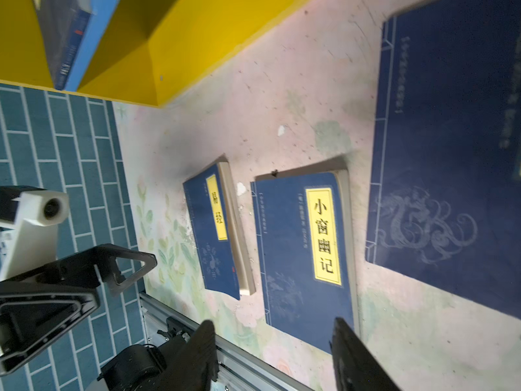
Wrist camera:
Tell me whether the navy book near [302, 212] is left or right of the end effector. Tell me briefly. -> I'd say right.
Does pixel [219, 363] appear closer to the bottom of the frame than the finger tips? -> Yes.
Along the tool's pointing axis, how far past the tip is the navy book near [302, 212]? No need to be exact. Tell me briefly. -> 14 centimetres ahead.
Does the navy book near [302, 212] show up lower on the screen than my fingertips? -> No.
